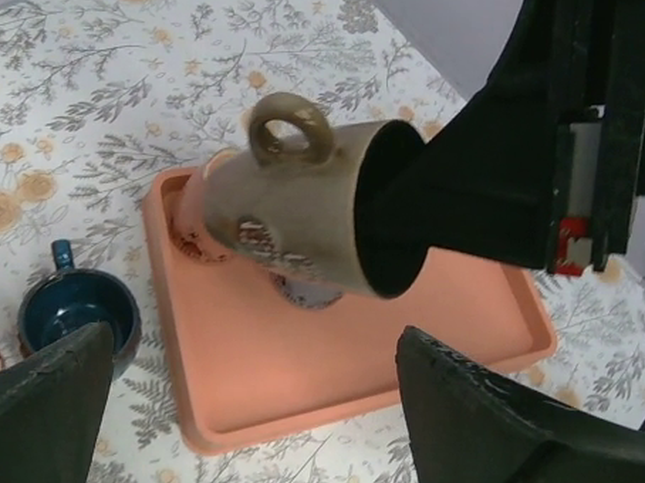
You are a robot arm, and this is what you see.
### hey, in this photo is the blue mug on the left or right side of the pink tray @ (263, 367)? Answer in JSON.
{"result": "left"}

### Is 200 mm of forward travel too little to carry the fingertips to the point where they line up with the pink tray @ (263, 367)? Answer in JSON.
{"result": false}

